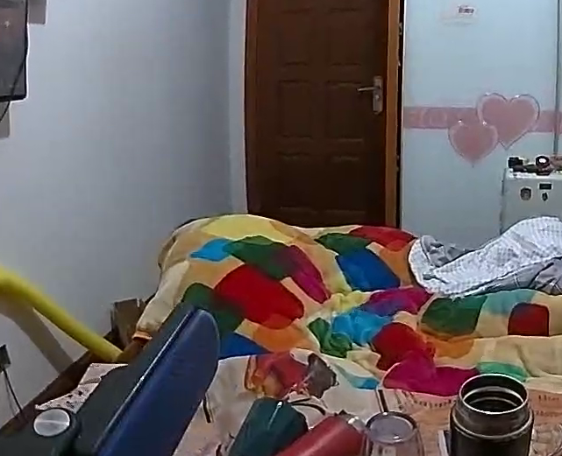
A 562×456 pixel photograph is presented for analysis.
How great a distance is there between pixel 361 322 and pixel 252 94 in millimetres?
2312

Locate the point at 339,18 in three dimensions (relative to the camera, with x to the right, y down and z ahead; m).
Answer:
(0.302, -1.192, 2.914)

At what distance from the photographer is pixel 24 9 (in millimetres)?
1326

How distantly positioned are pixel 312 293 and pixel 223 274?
0.641ft

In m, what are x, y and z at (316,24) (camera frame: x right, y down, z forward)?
(0.169, -1.170, 2.963)

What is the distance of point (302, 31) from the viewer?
2997 mm

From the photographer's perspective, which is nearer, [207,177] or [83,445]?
[83,445]

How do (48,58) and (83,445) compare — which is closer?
(83,445)

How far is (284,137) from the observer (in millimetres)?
3182

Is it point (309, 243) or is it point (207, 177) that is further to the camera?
point (207, 177)

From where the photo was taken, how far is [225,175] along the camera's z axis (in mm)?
3227

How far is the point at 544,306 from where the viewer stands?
0.978 metres

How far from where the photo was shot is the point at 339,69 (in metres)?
2.983

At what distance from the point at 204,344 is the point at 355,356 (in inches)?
36.76

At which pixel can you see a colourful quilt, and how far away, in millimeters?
[437,302], 1121 millimeters

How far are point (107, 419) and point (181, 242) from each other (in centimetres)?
126.9

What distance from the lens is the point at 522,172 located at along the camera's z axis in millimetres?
2006

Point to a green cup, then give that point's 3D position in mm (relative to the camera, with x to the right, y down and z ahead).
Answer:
(262, 433), at (-31, 229, 575)

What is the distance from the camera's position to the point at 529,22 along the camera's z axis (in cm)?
208.7
